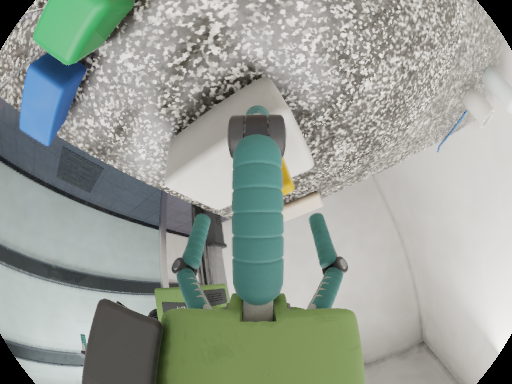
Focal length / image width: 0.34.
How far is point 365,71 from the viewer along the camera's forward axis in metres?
0.159

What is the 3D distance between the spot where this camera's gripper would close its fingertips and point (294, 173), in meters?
0.083

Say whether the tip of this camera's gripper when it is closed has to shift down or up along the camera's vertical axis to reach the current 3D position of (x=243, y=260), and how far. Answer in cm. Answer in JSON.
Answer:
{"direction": "down", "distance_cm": 1.6}

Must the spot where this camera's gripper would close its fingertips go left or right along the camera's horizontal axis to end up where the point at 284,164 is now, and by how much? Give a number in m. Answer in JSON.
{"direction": "right", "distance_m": 0.020}

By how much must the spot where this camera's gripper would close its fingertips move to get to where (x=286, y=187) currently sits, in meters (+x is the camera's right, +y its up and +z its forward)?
(0.020, 0.004, -0.005)

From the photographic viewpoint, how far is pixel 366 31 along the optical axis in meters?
0.110

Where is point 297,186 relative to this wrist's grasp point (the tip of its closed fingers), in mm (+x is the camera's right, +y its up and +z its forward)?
(91, 13, 257)

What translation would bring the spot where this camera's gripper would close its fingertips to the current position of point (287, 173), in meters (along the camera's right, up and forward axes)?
(0.022, 0.014, -0.001)

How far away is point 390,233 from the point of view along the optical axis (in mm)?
1606

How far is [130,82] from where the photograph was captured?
12.5 cm

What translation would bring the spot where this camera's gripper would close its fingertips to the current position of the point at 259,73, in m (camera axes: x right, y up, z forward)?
(0.001, 0.126, 0.025)

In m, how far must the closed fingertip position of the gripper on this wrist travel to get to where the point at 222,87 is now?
0.123

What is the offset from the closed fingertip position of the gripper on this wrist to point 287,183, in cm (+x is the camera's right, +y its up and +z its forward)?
(2.1, 0.6, -0.6)

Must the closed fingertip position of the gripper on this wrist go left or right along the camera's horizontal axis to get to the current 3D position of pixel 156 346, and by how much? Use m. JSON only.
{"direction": "left", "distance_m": 0.030}

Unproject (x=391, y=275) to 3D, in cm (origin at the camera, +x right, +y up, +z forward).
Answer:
(153.8, -94.8, 142.6)

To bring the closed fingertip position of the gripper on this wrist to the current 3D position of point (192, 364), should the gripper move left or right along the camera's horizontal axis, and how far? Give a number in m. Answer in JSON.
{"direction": "left", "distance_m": 0.017}

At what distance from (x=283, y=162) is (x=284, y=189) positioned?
0.023 metres

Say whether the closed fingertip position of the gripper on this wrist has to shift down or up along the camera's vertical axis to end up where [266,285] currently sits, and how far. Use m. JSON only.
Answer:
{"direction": "down", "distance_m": 0.022}
